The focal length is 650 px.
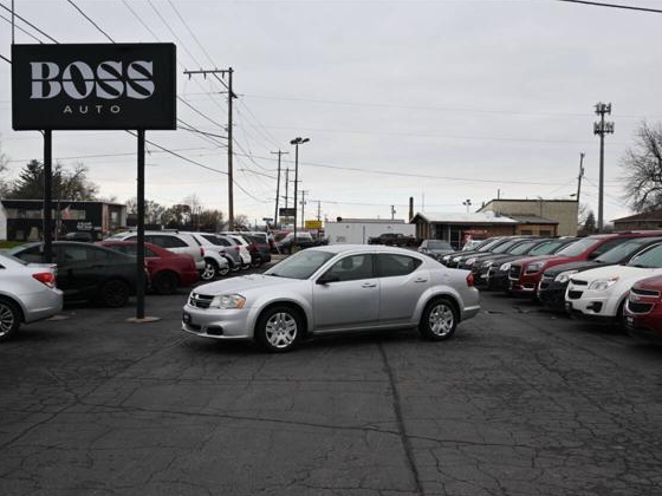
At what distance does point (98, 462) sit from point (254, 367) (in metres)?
3.48

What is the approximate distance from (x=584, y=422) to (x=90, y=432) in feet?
14.4

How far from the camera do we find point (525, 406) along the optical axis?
254 inches

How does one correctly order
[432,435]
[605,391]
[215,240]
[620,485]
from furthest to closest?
1. [215,240]
2. [605,391]
3. [432,435]
4. [620,485]

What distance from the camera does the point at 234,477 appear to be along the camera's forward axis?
4.44m

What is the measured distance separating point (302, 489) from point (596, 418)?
3.22 meters

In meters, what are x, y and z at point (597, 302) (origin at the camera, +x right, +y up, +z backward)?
(4.45, -0.92, -10.83)

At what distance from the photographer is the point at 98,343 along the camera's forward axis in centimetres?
1000

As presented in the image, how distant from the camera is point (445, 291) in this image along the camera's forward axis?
10.3 metres

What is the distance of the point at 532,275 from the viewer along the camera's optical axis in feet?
51.5

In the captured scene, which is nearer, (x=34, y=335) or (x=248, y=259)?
(x=34, y=335)

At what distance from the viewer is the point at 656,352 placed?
9.54 m

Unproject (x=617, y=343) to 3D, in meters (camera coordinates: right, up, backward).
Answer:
(4.61, -1.53, -10.44)

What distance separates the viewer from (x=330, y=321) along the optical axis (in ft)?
30.5

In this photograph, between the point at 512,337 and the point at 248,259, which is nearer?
the point at 512,337

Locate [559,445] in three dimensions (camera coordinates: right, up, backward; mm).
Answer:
(1856, -1607, -5263)

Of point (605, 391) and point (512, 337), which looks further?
point (512, 337)

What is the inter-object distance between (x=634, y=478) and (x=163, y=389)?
470 cm

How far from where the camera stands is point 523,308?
15.5m

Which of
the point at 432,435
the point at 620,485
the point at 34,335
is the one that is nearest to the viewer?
the point at 620,485

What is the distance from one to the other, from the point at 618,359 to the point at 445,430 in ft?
14.8

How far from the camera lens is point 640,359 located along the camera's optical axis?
8975 mm

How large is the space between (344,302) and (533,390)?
3.12 metres
